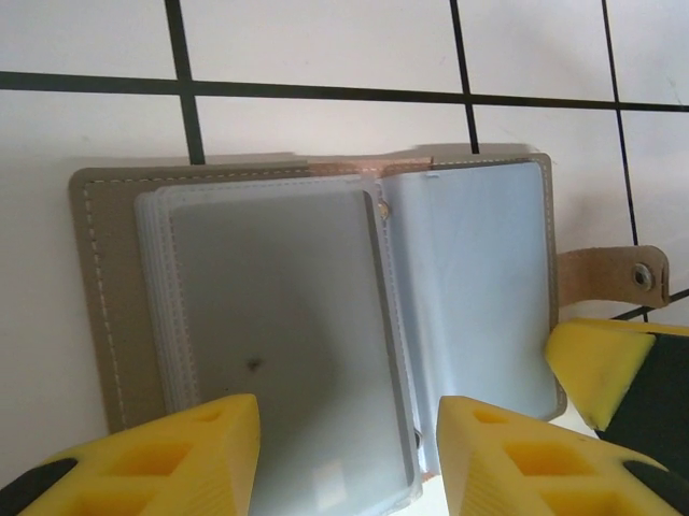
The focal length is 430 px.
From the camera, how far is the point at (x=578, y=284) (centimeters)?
Along the camera's viewing axis, the point at (x=578, y=284) is 16.9 centimeters out.

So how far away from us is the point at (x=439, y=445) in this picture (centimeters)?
The distance between the lens and the point at (x=439, y=445) is 9.3 centimeters.

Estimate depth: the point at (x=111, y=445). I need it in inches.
Seen from the camera, the point at (x=111, y=445) lies at a depth of 2.7 inches.

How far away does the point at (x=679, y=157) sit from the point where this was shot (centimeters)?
The point at (x=679, y=157) appears at a camera distance of 23.0 centimeters.

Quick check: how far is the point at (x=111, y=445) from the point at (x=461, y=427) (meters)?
The vector from the point at (x=111, y=445) to the point at (x=461, y=427) has a length of 0.060 meters.

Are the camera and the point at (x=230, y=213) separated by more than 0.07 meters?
Yes.

